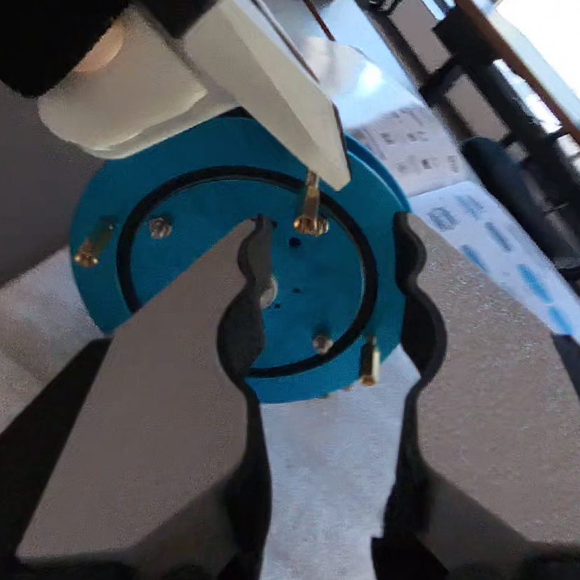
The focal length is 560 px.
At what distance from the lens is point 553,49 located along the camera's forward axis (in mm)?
3390

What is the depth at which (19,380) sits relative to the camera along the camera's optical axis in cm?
19.8

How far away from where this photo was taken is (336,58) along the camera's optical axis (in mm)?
577

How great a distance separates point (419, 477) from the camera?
7.1 centimetres

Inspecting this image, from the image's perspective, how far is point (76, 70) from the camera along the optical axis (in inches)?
5.42

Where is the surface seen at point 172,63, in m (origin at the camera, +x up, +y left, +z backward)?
(0.055, 0.027, -0.137)

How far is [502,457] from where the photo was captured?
7.2 cm

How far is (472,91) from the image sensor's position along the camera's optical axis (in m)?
3.49

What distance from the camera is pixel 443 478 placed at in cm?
7.0

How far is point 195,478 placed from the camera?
7.3 cm

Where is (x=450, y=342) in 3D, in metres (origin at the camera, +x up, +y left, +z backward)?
(-0.008, -0.027, -0.091)
